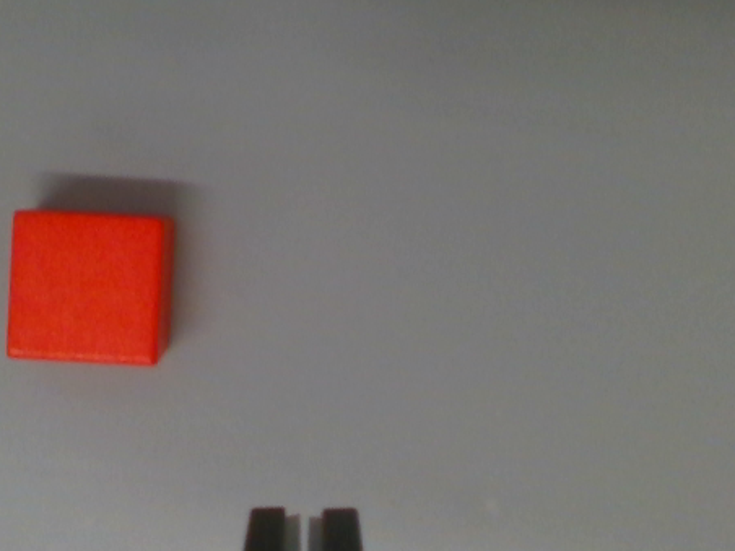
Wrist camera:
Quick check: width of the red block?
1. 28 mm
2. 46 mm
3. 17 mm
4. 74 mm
2.
